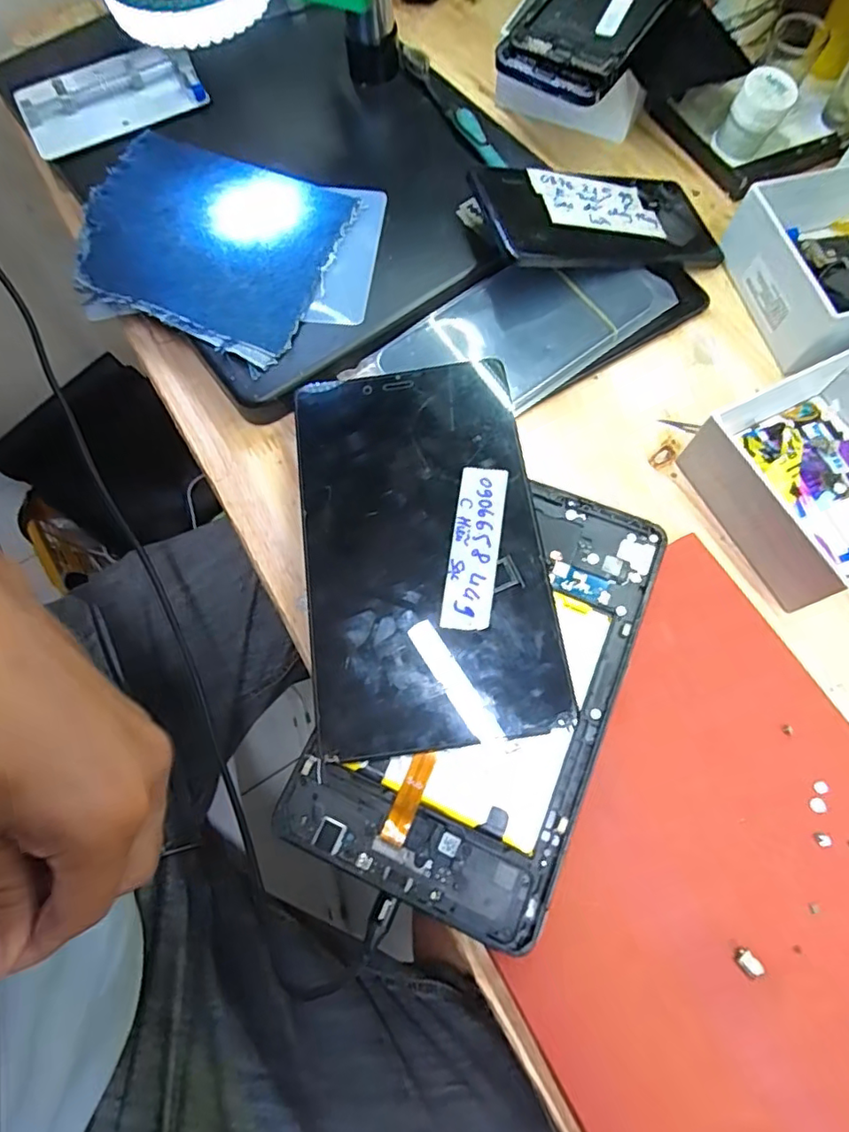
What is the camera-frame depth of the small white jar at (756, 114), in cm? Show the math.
Edge pixels: (783, 70), (722, 156)
Actual size across the view ≈ 7.0 cm
Size in the image = √((783 − 722)² + (156 − 70)²) = 105 px
Focal length ≈ 560 px
Distance from the camera = focal length × actual size ÷ size in the image = 560 × 7.0 ÷ 105 = 37.3 cm
